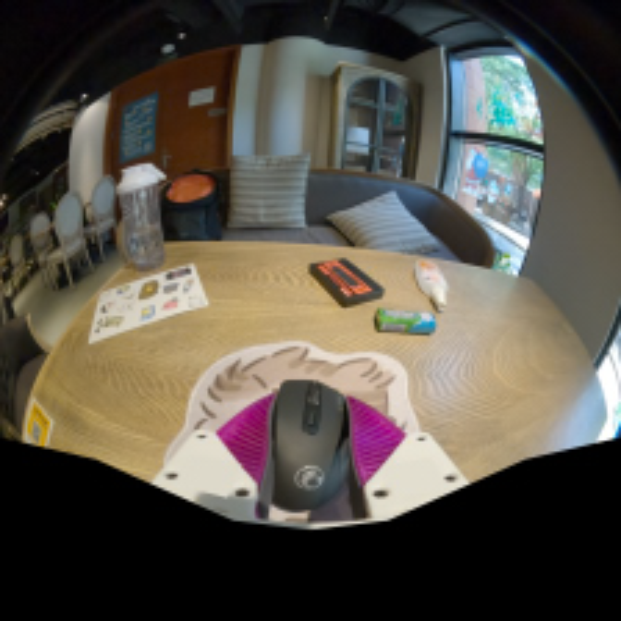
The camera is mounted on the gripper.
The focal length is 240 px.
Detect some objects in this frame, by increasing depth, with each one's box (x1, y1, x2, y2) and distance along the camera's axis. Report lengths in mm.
- mouse pad: [164, 341, 419, 466], 245 mm
- clear plastic water bottle: [116, 164, 166, 272], 309 mm
- green cylindrical container: [374, 308, 435, 335], 314 mm
- sticker sheet: [89, 263, 208, 344], 317 mm
- black and orange box: [310, 258, 385, 308], 399 mm
- white tube: [416, 258, 449, 310], 405 mm
- black backpack: [161, 169, 222, 241], 1028 mm
- striped pillow: [327, 191, 438, 252], 1122 mm
- gray sofa: [211, 169, 493, 266], 1126 mm
- striped pillow: [227, 155, 310, 227], 1140 mm

